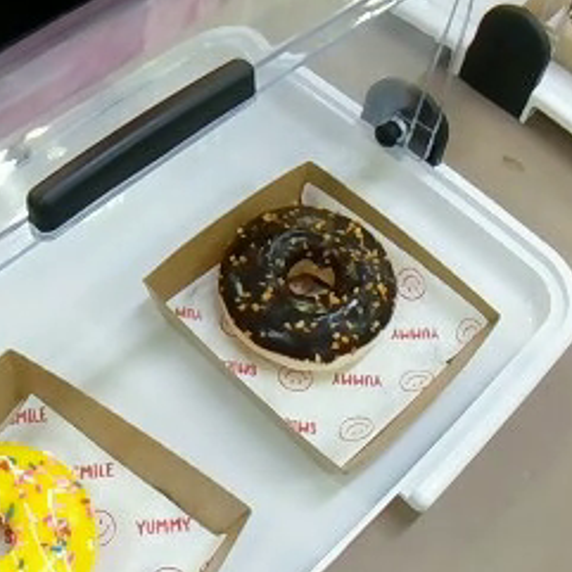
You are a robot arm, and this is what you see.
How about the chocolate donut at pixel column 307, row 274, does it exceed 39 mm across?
Yep
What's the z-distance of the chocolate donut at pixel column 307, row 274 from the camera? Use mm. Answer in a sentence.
The distance between the camera and the chocolate donut at pixel column 307, row 274 comes out to 440 mm.
